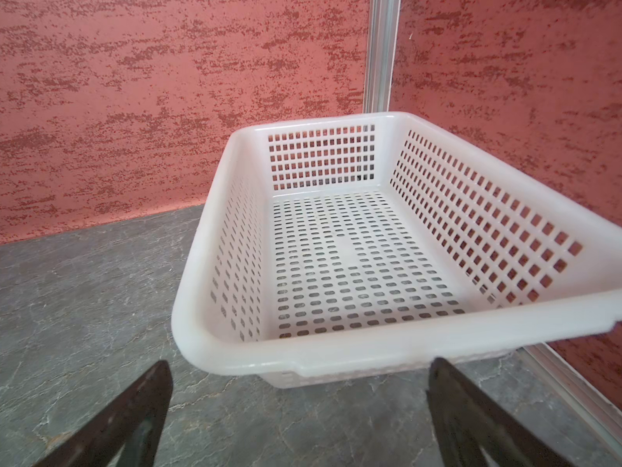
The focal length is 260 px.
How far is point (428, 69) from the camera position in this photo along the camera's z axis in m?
0.35

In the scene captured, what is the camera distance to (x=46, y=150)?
0.34 metres

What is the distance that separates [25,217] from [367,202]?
0.53 m

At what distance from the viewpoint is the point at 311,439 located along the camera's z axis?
180 mm

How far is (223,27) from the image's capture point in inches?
13.41

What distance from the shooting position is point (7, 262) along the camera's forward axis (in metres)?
0.33

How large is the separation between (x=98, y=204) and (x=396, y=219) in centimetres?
46.4

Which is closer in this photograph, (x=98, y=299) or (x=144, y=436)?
(x=144, y=436)

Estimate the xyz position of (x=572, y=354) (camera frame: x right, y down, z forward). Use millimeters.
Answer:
(243, 106, 263)

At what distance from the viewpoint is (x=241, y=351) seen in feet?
0.38

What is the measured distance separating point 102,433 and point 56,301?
0.32 m

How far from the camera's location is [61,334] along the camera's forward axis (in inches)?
9.63

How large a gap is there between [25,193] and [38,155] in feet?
0.22

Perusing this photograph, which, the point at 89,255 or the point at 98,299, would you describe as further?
the point at 89,255

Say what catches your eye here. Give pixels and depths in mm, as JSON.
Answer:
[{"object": "empty white perforated basket", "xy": [330, 355], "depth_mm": 113}]

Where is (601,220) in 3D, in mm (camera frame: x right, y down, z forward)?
(182, -8, 176)

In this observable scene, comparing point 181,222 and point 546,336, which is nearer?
point 546,336

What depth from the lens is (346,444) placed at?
0.584ft
